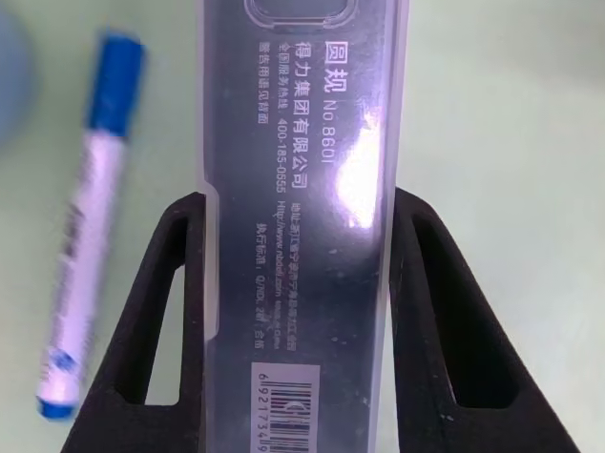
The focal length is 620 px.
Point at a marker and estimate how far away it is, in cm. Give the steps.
Position in the image: (93, 205)
Opposite edges: (53, 418), (125, 35)
Size in pixels = √((125 - 53)² + (418 - 35)²) = 390 px
True size ≈ 14.3 cm
Distance = focal length · true size / size in pixels = 620 · 14.3 / 390 = 22.7 cm
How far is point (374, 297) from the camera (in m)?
0.132
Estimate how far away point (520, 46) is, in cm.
23.0
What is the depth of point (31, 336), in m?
0.241
